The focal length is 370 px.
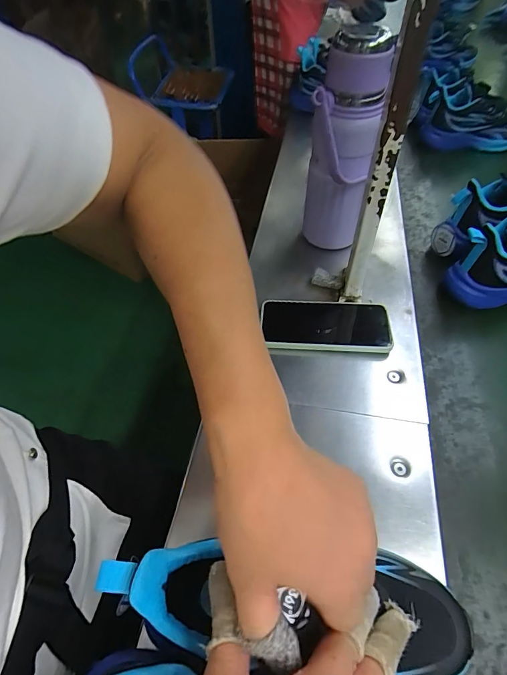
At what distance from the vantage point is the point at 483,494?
36.9 cm

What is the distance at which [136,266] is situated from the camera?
4.848ft

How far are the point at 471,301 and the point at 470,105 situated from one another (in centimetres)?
51.1

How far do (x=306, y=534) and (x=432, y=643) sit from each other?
16.0 centimetres

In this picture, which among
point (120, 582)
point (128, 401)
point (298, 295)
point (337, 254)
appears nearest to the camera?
point (120, 582)

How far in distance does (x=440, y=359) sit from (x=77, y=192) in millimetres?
445

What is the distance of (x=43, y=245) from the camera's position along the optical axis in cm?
151.0

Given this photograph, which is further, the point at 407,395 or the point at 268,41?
the point at 268,41

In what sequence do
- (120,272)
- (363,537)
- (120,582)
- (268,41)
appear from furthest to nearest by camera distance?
(120,272) > (268,41) > (120,582) > (363,537)

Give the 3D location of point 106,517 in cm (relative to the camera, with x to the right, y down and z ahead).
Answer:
(-13.8, 16.9, 35.1)

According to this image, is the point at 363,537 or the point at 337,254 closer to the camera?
the point at 363,537

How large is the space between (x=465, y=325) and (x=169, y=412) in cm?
124.7

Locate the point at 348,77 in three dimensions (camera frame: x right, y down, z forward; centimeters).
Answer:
(11.6, -31.7, 45.5)

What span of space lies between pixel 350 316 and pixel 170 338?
3.852ft

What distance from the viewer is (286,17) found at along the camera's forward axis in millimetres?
1114

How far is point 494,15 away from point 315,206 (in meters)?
1.831

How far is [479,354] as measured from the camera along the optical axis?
0.479 meters

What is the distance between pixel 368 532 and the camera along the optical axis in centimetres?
18.3

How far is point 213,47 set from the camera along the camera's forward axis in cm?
175.4

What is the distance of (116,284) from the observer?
157.9 centimetres

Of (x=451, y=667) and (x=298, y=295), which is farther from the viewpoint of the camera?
(x=298, y=295)

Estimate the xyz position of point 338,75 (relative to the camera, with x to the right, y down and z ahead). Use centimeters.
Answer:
(10.4, -32.0, 45.8)

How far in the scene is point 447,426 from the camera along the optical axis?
0.416 m
